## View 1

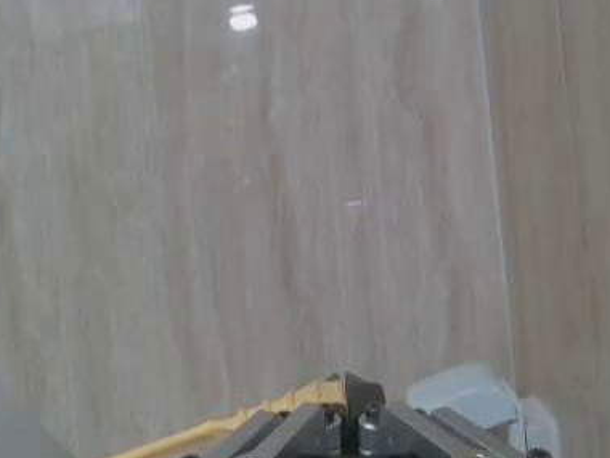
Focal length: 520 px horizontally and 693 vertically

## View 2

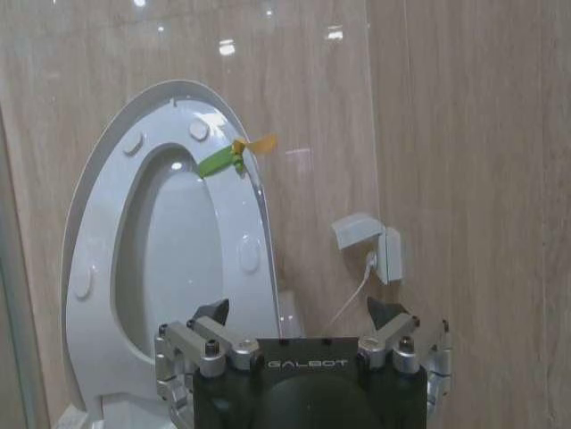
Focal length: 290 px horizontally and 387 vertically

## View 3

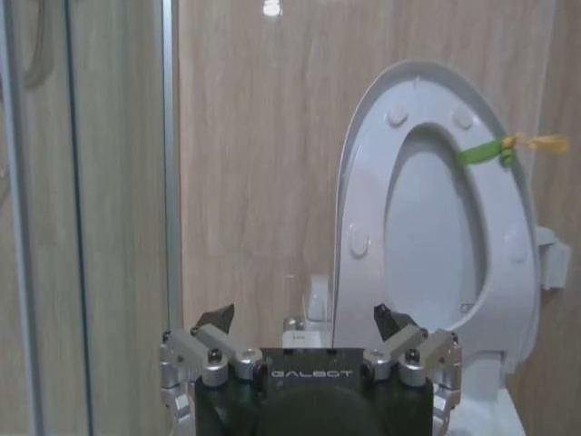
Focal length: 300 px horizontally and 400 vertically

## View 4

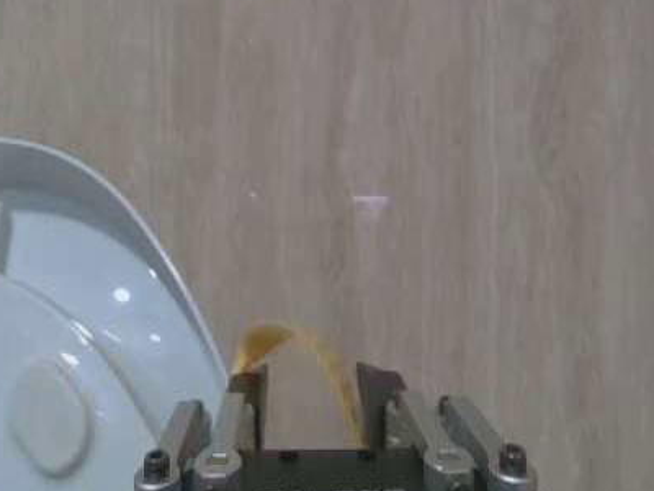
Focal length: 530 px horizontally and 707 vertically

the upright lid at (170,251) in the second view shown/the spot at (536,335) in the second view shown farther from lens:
upright lid at (170,251) in the second view shown
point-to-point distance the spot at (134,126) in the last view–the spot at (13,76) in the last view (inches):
5
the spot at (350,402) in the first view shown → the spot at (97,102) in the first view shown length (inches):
27
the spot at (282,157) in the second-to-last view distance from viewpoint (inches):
34
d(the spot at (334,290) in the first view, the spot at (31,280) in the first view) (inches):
18
